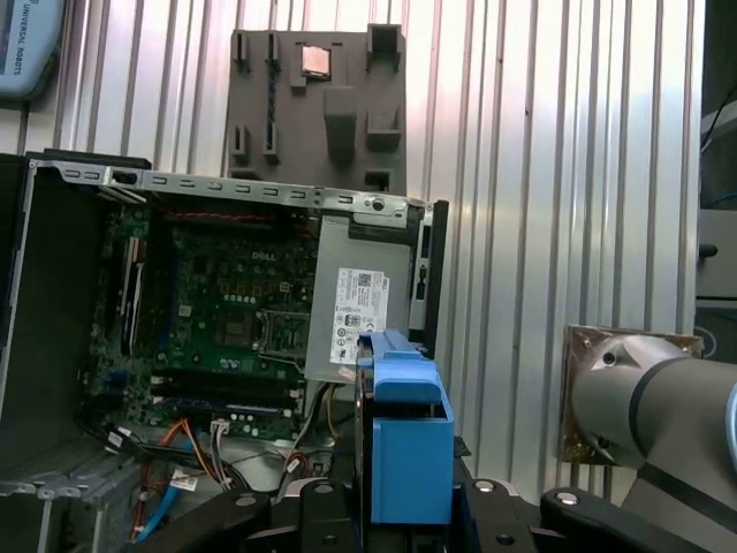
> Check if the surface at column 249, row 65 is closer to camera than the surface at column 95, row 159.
Nope
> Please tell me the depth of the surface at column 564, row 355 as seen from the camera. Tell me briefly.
About 21.3 inches.
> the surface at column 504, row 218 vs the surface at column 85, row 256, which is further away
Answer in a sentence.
The surface at column 504, row 218, it's more distant.
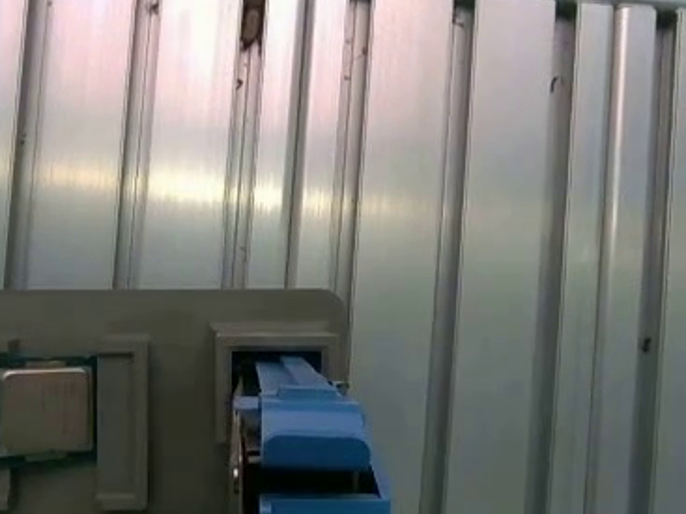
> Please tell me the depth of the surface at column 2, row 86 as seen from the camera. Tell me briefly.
About 10.4 inches.
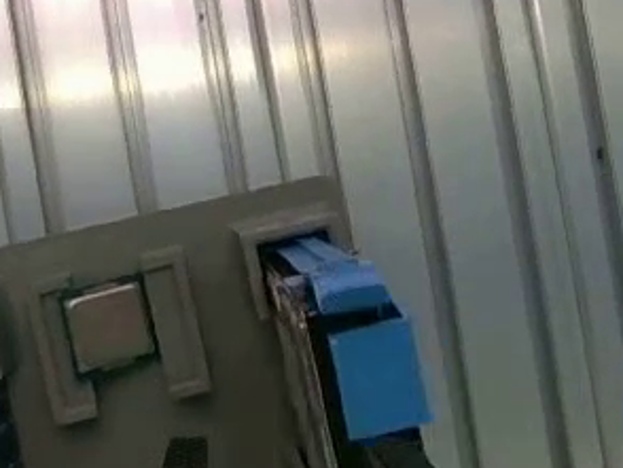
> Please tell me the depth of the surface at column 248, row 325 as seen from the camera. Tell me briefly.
About 14.0 inches.
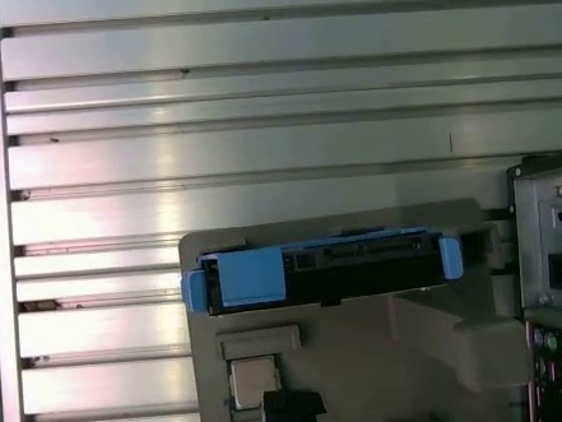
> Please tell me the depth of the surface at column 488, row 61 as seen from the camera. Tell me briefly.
About 15.1 inches.
